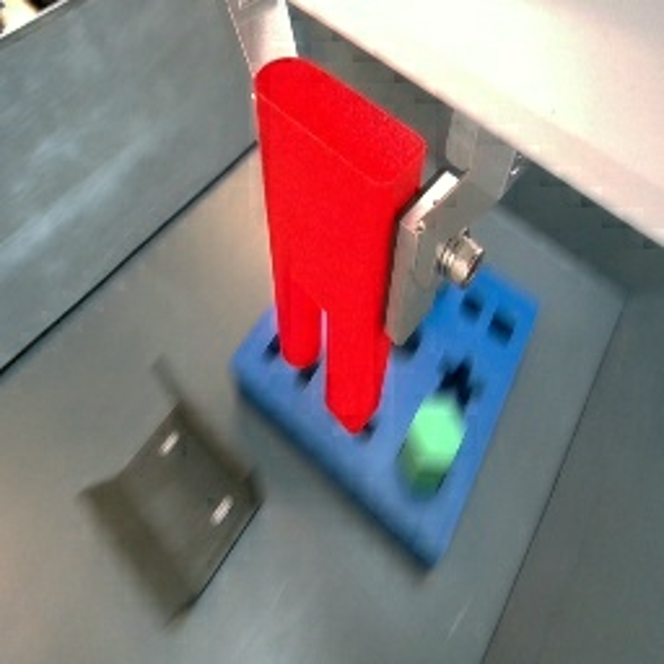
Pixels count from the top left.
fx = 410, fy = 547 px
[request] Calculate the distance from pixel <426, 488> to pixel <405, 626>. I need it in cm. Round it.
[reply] 9 cm
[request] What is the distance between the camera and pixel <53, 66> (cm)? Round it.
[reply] 45 cm
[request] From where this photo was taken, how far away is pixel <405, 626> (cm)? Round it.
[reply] 34 cm
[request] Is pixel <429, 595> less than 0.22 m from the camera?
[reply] no
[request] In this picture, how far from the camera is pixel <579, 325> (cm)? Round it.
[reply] 47 cm
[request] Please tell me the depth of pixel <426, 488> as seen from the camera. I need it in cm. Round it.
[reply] 33 cm
